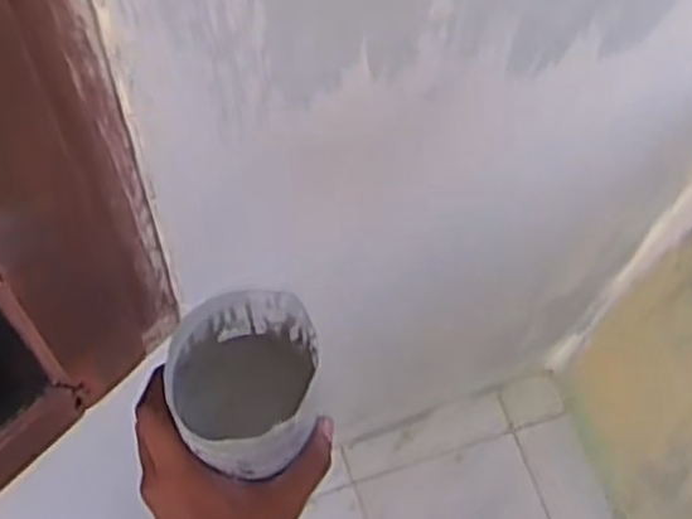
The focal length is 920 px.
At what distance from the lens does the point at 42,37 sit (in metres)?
0.409

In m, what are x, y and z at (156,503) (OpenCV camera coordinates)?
(-0.109, 0.140, 0.526)

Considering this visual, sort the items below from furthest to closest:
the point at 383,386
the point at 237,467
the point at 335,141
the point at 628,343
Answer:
the point at 383,386 → the point at 628,343 → the point at 335,141 → the point at 237,467

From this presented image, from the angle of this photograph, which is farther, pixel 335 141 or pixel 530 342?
pixel 530 342

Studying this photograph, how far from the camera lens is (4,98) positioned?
1.312 feet

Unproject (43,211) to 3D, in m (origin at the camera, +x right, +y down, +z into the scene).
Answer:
(-0.160, -0.026, 0.482)

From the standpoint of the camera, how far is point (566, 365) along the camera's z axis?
1.678 metres

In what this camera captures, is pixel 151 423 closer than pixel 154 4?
No

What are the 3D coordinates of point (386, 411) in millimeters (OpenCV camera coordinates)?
(70, 264, 1603)

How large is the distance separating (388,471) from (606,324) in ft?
1.564

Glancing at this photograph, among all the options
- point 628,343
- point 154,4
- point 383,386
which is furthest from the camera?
point 383,386

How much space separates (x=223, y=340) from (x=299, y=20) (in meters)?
0.198

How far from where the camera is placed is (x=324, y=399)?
154.7 centimetres

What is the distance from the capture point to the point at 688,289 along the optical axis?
1.185 m

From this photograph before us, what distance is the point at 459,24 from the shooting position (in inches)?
24.58

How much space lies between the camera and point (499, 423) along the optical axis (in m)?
1.658

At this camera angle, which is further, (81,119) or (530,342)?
(530,342)

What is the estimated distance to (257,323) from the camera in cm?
56.1

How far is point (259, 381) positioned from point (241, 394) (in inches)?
0.55

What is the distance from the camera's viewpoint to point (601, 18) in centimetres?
68.8

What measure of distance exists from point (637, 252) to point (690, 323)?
0.376ft

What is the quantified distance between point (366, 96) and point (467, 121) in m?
0.129

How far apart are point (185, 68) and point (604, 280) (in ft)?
3.115
